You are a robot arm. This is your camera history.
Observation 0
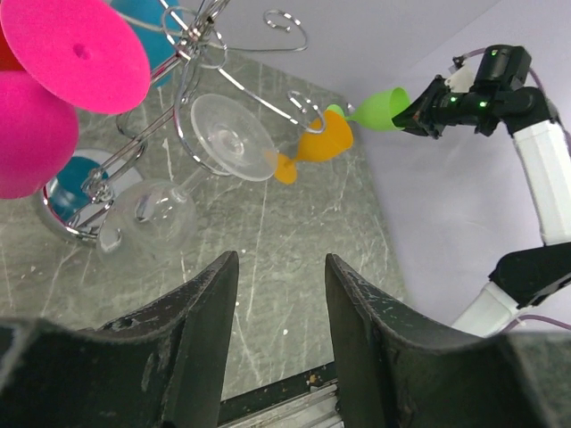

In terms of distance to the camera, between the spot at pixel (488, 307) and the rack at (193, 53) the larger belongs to the spot at pixel (488, 307).
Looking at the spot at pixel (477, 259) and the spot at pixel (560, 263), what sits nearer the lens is the spot at pixel (560, 263).
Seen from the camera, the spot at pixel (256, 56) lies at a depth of 84.1cm.
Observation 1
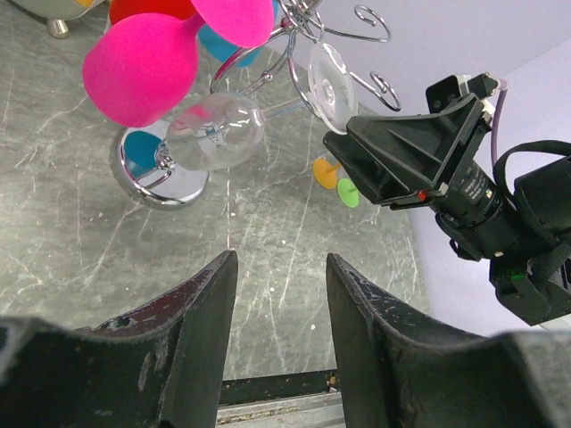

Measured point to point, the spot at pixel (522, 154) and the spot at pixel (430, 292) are 40.9cm apart.
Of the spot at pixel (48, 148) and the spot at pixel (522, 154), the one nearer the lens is the spot at pixel (48, 148).
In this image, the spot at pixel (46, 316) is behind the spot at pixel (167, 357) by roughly 31.0cm.
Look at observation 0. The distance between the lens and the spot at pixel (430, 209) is 90.2cm.
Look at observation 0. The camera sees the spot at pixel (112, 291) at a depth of 46.1cm.
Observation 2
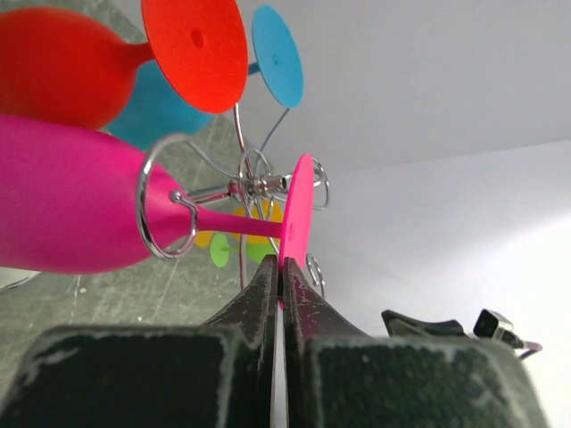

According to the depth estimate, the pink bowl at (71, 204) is 15.6cm from the camera.
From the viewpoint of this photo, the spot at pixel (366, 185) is 102.4cm away.
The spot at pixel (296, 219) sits 17.1cm from the camera.
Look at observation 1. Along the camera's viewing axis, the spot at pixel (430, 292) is 92.3cm out.
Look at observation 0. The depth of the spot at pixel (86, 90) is 18.6cm.
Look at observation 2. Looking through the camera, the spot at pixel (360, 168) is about 104.7cm away.
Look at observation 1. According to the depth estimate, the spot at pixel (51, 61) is 47.3cm from the camera.
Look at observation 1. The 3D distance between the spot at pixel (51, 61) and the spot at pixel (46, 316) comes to 34.2cm.
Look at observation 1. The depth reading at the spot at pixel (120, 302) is 43.0cm.
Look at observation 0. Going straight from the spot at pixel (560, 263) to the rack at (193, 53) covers 50.1cm.
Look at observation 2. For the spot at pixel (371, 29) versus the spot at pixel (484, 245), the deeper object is the spot at pixel (484, 245).
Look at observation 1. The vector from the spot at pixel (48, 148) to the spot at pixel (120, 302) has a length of 21.4cm.
